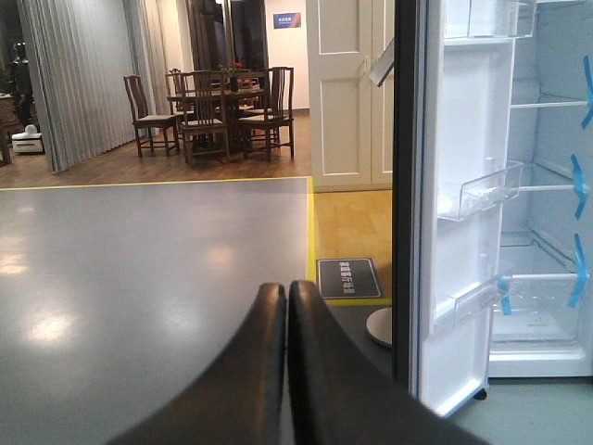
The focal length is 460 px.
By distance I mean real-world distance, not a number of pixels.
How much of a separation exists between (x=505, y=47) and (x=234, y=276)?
1.659m

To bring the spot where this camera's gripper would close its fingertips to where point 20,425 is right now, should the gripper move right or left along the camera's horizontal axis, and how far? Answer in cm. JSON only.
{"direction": "left", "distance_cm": 81.6}

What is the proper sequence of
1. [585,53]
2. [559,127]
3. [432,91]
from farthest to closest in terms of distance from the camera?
1. [559,127]
2. [585,53]
3. [432,91]

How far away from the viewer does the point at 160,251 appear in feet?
8.948

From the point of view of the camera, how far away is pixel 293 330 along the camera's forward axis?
104mm

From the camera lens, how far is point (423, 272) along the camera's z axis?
1.038 m

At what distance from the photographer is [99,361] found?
171.9 centimetres

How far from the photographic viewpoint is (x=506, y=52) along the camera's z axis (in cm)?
105.8

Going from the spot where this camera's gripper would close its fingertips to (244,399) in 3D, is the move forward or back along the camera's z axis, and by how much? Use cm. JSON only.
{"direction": "back", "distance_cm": 5.2}

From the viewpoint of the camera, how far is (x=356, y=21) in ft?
11.403

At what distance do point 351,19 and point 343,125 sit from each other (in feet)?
2.597

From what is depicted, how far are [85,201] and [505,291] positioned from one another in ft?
11.684

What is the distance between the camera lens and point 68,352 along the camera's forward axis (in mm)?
1781

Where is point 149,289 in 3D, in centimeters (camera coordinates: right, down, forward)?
(-66.7, 43.4, 225.2)

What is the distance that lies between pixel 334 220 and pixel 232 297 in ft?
3.838

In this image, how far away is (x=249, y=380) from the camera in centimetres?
7.3

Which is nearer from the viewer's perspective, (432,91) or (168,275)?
(432,91)

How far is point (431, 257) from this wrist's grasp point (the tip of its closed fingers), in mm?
962

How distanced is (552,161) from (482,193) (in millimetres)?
723

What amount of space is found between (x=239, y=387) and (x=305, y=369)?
0.060ft

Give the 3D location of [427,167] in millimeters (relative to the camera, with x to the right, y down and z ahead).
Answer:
(300, -71, 972)

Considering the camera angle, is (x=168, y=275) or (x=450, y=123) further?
(x=168, y=275)

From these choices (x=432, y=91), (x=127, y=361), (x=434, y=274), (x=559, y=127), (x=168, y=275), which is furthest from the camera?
(x=168, y=275)

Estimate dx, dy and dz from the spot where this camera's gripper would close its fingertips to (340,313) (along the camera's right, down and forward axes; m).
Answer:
(0.229, 0.443, 1.807)

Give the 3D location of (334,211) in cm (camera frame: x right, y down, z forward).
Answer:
(35.1, 7.6, 326.9)

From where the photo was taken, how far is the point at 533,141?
1676 mm

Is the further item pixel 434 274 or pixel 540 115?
pixel 540 115
